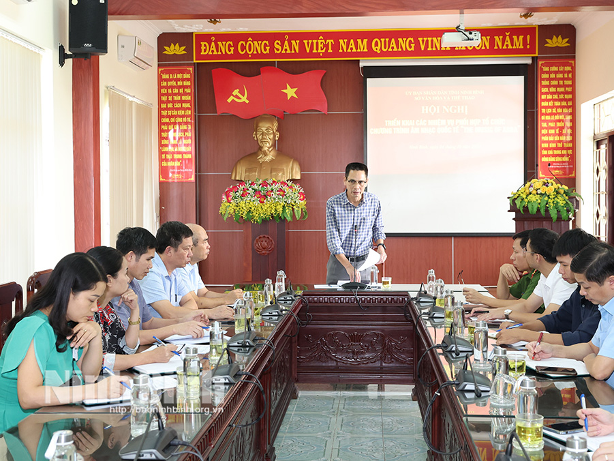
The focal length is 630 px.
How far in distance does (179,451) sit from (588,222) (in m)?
6.95

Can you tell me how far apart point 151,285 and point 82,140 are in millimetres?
2129

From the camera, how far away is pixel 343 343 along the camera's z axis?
431 centimetres

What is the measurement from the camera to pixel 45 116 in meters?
4.97

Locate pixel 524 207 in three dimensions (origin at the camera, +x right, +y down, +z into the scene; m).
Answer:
(1.86, -0.20, 5.37)

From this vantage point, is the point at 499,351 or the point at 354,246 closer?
the point at 499,351

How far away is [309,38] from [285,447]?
17.9 feet

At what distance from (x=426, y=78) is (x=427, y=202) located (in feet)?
4.90

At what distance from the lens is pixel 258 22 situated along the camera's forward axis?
24.3 feet

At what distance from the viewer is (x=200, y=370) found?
2000 mm

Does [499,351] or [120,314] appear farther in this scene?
[120,314]

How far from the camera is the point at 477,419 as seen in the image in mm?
1673

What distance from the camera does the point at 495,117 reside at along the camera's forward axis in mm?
7535

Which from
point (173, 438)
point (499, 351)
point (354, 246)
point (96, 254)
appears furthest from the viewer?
point (354, 246)

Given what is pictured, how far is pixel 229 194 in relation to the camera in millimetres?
6908

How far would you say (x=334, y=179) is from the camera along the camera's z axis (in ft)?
25.8

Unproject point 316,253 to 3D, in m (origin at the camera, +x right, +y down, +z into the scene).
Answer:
(0.12, 0.29, 7.90)

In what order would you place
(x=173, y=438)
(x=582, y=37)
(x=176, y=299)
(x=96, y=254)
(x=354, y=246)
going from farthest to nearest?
(x=582, y=37), (x=354, y=246), (x=176, y=299), (x=96, y=254), (x=173, y=438)

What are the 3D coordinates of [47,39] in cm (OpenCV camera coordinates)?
(-198, -146, 486)

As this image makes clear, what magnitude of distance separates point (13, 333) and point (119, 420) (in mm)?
570

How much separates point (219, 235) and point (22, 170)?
3.49 metres

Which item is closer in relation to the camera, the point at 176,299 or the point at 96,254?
the point at 96,254

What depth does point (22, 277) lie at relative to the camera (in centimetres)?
473
